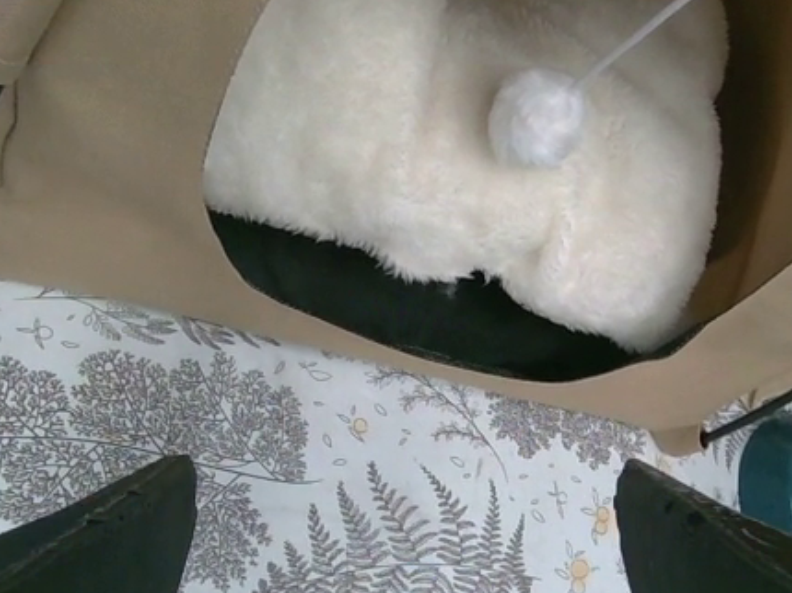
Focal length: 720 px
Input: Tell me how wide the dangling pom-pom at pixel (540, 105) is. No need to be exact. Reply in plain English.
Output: The breadth of the dangling pom-pom at pixel (540, 105) is about 4 cm.
